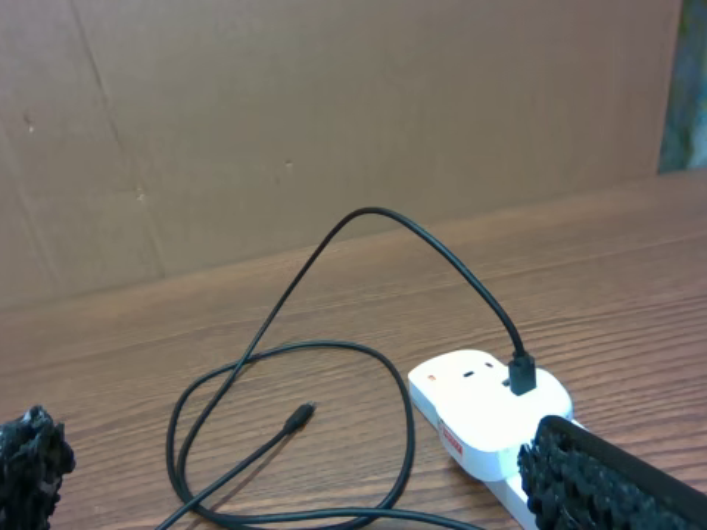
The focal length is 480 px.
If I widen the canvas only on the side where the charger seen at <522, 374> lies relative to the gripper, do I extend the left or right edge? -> Right
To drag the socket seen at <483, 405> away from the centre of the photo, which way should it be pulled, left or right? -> Right
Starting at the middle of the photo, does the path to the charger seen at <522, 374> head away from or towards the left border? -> Away from
